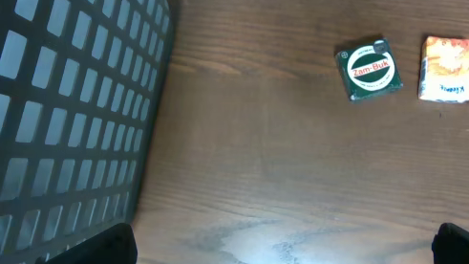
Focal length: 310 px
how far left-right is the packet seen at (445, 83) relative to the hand 193 millimeters to the right.
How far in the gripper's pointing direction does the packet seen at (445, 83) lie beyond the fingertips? About 279 millimeters.
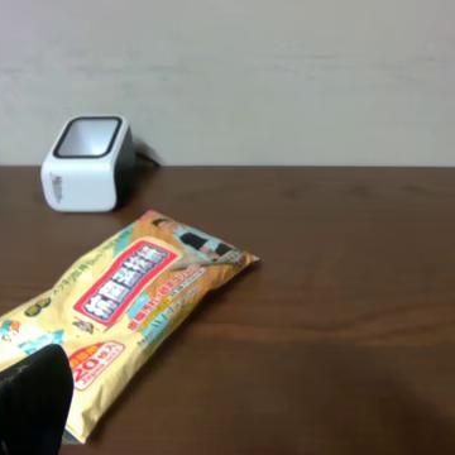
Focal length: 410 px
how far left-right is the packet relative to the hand 109 millimeters to the left.
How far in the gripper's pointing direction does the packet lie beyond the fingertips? About 187 millimeters.
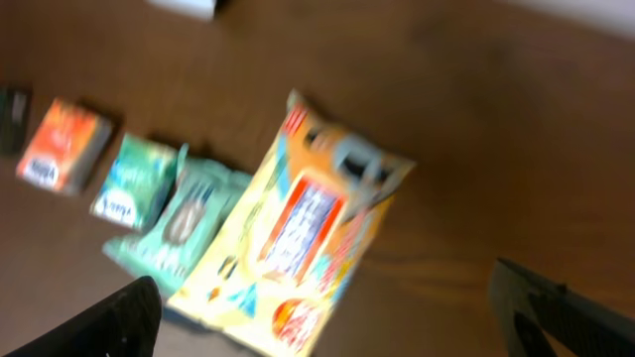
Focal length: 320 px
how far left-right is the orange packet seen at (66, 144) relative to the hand 225 millimeters to the left.
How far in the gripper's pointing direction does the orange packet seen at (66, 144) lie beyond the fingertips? About 201 millimeters.
